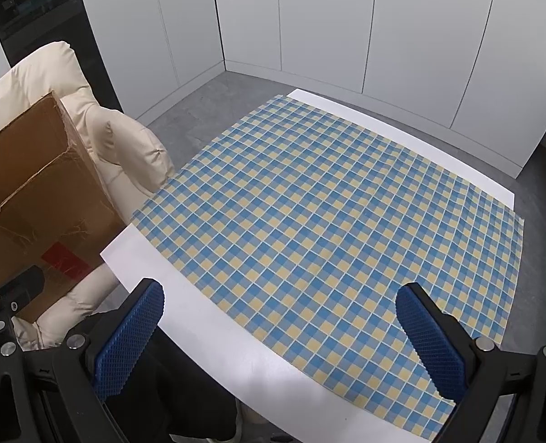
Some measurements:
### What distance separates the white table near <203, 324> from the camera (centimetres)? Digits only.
32.5

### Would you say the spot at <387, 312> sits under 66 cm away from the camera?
Yep.

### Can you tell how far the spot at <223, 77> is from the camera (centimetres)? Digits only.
153.1

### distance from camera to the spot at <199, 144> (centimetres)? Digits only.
119.8

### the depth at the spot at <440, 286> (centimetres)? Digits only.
32.8

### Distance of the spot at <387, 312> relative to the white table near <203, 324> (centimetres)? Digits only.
23.1

